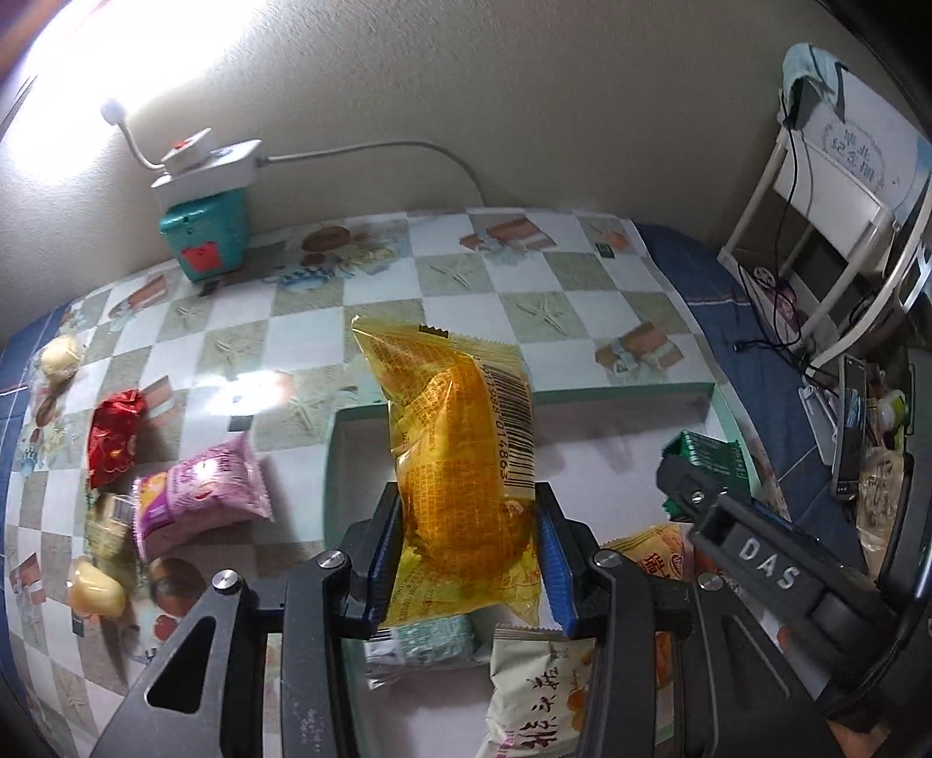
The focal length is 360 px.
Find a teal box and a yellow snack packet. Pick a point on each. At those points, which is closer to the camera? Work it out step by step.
Teal box: pixel (204, 234), depth ≈ 24.0 cm
Yellow snack packet: pixel (461, 444), depth ≈ 10.3 cm
Compare the depths: 10.3 < 24.0
Closer: yellow snack packet
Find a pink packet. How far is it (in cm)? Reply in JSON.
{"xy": [201, 496], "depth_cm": 14.9}
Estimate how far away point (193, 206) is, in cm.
22.0
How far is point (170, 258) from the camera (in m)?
0.300
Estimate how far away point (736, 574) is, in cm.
7.2
